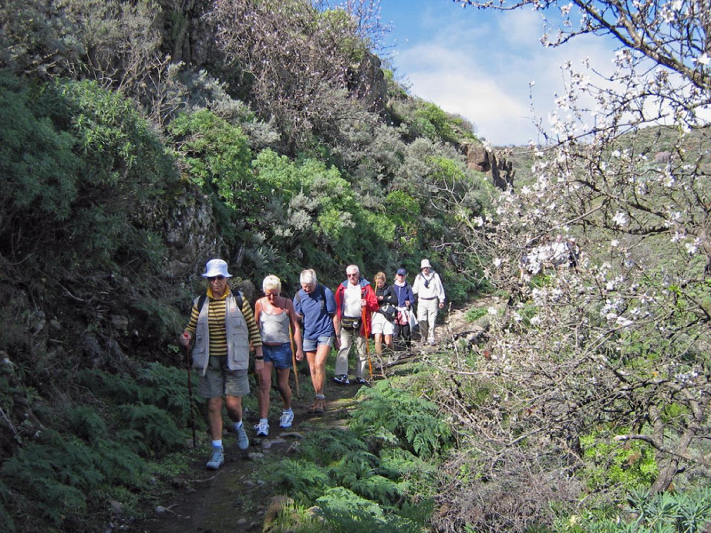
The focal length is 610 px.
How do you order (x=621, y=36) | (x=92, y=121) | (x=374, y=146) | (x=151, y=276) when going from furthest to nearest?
1. (x=374, y=146)
2. (x=151, y=276)
3. (x=92, y=121)
4. (x=621, y=36)

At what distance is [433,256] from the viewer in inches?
808

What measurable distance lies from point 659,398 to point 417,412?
2.99m

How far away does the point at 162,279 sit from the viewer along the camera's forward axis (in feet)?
30.1

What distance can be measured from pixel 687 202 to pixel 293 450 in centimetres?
452

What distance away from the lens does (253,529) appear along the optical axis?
4.89m

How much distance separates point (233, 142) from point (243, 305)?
5780 millimetres

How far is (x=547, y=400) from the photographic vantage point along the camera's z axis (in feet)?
18.7

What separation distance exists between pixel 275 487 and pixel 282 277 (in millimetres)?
6654

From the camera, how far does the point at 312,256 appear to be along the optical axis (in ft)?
44.9

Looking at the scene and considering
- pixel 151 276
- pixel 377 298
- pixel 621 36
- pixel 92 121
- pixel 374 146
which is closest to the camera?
pixel 621 36

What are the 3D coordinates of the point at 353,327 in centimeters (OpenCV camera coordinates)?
(-3, 99, 994)

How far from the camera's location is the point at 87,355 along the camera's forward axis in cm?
703

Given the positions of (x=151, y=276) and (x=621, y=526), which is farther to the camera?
(x=151, y=276)

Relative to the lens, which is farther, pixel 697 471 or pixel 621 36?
pixel 697 471

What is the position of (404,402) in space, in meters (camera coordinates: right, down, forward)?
(0.63, 1.75, 7.84)

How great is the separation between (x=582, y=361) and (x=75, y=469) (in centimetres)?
428

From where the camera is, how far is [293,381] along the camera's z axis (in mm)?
10156

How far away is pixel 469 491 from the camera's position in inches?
231

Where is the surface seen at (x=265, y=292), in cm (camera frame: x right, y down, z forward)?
(-109, 32, 743)

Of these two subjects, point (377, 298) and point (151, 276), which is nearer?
point (151, 276)

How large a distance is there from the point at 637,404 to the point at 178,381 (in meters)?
5.08

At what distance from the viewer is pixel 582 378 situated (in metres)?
5.46
